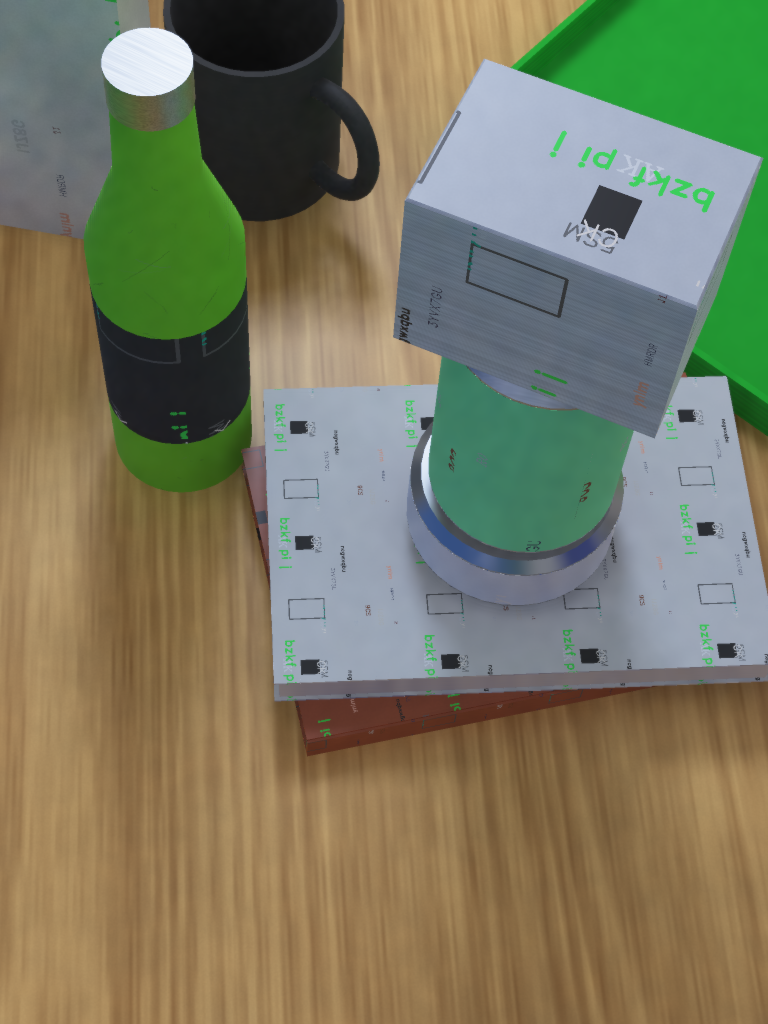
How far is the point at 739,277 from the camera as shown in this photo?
33.29 inches

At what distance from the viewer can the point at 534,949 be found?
2.256 feet

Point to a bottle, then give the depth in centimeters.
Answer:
(168, 277), 65.2 centimeters

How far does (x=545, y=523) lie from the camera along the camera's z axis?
671 mm

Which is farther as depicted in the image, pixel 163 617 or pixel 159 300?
pixel 163 617

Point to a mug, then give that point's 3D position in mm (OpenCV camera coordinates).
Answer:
[273, 112], at (-48, -175, 789)

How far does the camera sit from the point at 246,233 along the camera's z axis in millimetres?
849

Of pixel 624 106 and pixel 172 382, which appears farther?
pixel 624 106

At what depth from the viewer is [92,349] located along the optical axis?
0.81 meters

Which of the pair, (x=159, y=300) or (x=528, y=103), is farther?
(x=159, y=300)

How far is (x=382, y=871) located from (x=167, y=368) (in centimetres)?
21.2

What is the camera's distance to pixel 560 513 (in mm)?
666

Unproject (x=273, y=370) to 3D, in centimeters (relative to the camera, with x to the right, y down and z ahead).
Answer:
(-5.0, -6.4, 81.2)

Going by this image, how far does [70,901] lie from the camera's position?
27.11 inches

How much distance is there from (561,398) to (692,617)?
165mm

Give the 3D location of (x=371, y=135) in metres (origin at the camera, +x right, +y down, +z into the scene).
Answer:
(-0.005, -0.164, 0.787)

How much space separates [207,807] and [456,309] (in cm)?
24.2

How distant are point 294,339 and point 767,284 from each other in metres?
0.22

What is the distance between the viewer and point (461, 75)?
2.966 feet
